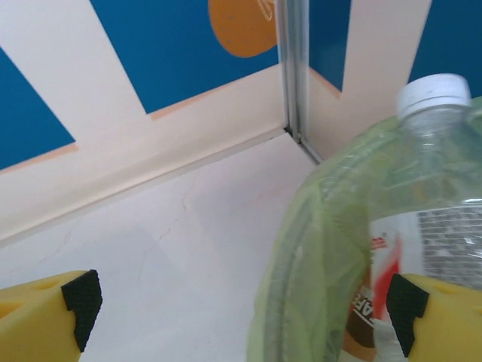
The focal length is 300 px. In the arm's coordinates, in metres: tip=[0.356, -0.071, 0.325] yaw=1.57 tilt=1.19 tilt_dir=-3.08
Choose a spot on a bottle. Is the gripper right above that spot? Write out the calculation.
Bottle: pixel (435, 103)
Spot straight below the gripper: (257, 319)
Gap right in the image ~ 0.095 m
Gap up in the image ~ 0.088 m
Image right, in the arm's axes = (cos(yaw), sin(yaw)) = (cos(1.57), sin(1.57)) = (0.001, 1.000)
Image up, in the arm's axes = (-sin(yaw), cos(yaw)) = (-1.000, 0.001)
Move = gap right * image right + gap up * image up = 0.095 * (0.001, 1.000) + 0.088 * (-1.000, 0.001) = (-0.088, 0.095) m
Target = tip + move = (0.356, -0.071) + (-0.088, 0.095) = (0.268, 0.024) m
Length of the move = sqrt((-0.088)**2 + 0.095**2) = 0.129 m
Lined up (within 0.02 m)? 0.129 >= 0.02, so no
